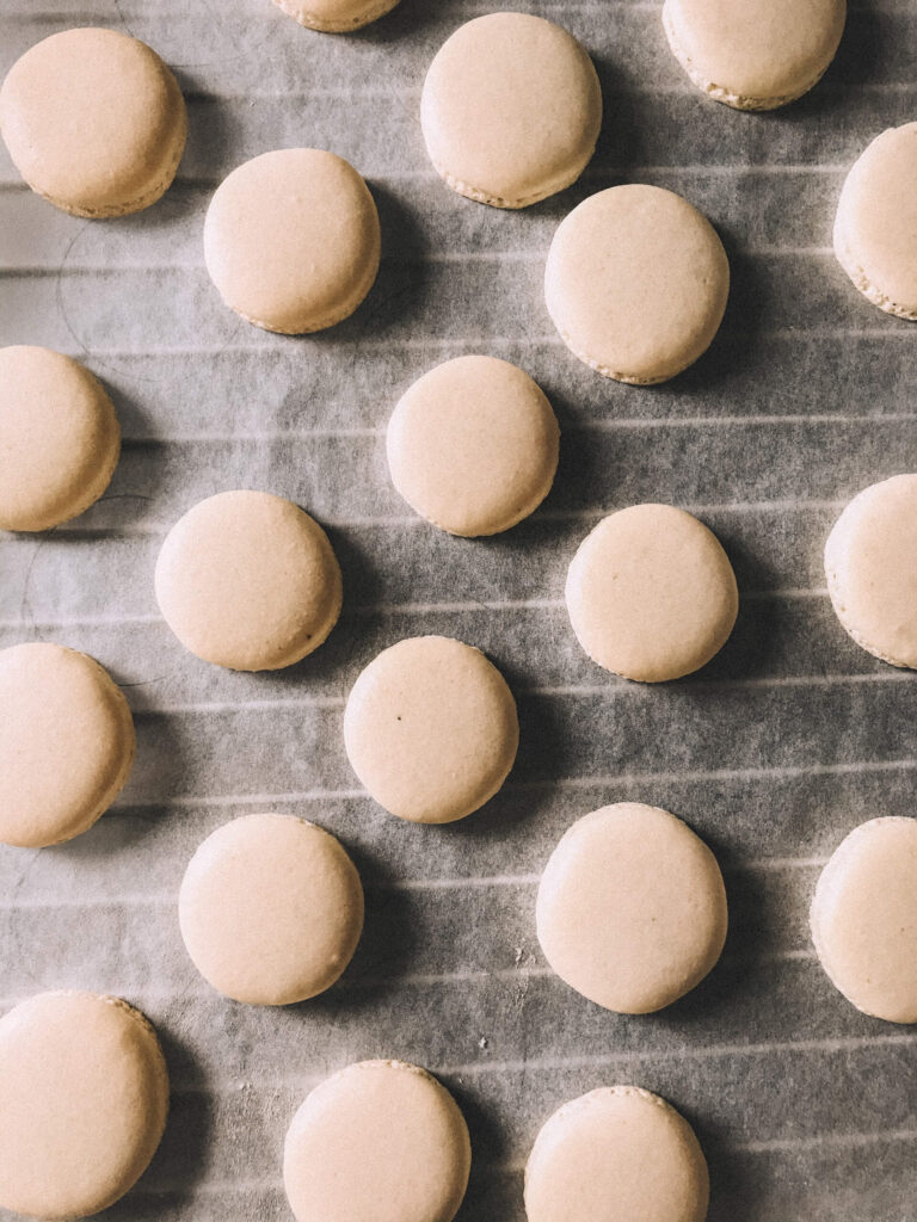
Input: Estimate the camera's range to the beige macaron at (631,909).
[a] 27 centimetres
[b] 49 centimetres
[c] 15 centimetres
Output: a
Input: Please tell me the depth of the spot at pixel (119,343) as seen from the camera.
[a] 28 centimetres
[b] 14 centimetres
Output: a
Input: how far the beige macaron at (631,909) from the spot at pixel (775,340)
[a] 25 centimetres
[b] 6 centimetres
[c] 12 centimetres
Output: c
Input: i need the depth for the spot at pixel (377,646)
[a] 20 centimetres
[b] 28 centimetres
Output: b
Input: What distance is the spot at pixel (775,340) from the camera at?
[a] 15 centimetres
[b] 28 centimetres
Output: b
